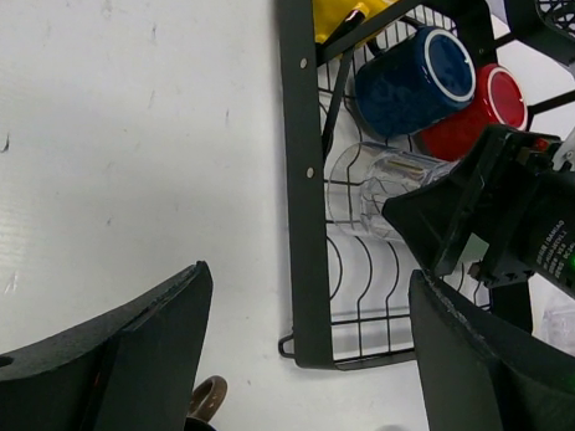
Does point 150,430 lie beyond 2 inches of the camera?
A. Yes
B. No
A. Yes
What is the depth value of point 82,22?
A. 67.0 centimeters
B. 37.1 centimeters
B. 37.1 centimeters
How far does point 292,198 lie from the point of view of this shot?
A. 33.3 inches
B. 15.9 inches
B. 15.9 inches
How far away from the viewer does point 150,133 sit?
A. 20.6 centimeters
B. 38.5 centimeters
B. 38.5 centimeters
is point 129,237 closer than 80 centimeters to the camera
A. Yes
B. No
A. Yes
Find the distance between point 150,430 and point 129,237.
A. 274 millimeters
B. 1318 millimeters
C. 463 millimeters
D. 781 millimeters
A. 274 millimeters
